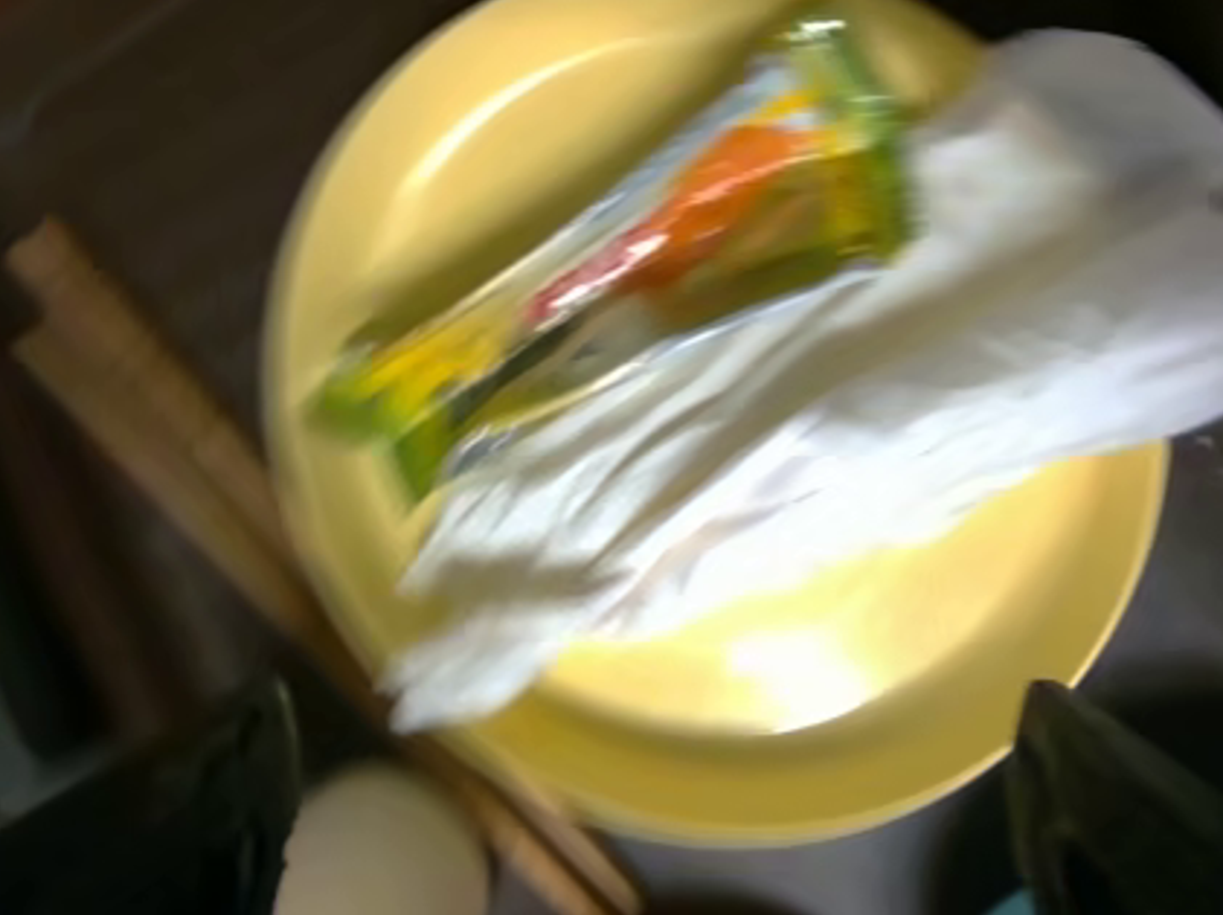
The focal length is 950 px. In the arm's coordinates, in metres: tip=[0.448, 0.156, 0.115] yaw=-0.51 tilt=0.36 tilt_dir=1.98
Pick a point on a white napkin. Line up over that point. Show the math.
White napkin: pixel (1061, 335)
Where the gripper would land: (788, 494)
Error right in the picture ≈ 0.046 m
Error up in the picture ≈ 0.035 m
Picture right, in the arm's axes = (cos(yaw), sin(yaw)) = (cos(-0.51), sin(-0.51)) = (0.873, -0.488)
Picture up, in the arm's axes = (-sin(yaw), cos(yaw)) = (0.488, 0.873)
Move = error right * picture right + error up * picture up = 0.046 * (0.873, -0.488) + 0.035 * (0.488, 0.873) = (0.057, 0.008) m
Goal = tip + move = (0.448, 0.156) + (0.057, 0.008) = (0.505, 0.164) m
Distance to move = sqrt(0.057^2 + 0.008^2) = 0.058 m
Already lined up (within 0.02 m)? 0.058 >= 0.02, so no
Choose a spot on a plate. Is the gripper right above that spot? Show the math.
Plate: pixel (771, 727)
Where the gripper would land: (788, 494)
Error right in the picture ≈ -0.005 m
Error up in the picture ≈ -0.063 m
Picture right, in the arm's axes = (cos(yaw), sin(yaw)) = (cos(-0.51), sin(-0.51)) = (0.873, -0.488)
Picture up, in the arm's axes = (-sin(yaw), cos(yaw)) = (0.488, 0.873)
Move = error right * picture right + error up * picture up = -0.005 * (0.873, -0.488) + (-0.063) * (0.488, 0.873) = (-0.035, -0.053) m
Goal = tip + move = (0.448, 0.156) + (-0.035, -0.053) = (0.413, 0.103) m
Distance to move = sqrt((-0.035)^2 + (-0.053)^2) = 0.064 m
Lined up (within 0.02 m)? 0.064 >= 0.02, so no
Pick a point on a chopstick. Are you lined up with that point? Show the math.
Chopstick: pixel (91, 352)
Where the gripper would land: (788, 494)
Error right in the picture ≈ -0.197 m
Error up in the picture ≈ 0.016 m
Picture right, in the arm's axes = (cos(yaw), sin(yaw)) = (cos(-0.51), sin(-0.51)) = (0.873, -0.488)
Picture up, in the arm's axes = (-sin(yaw), cos(yaw)) = (0.488, 0.873)
Move = error right * picture right + error up * picture up = -0.197 * (0.873, -0.488) + 0.016 * (0.488, 0.873) = (-0.164, 0.110) m
Goal = tip + move = (0.448, 0.156) + (-0.164, 0.110) = (0.284, 0.266) m
Distance to move = sqrt((-0.164)^2 + 0.110^2) = 0.197 m
Lined up (within 0.02 m)? 0.197 >= 0.02, so no
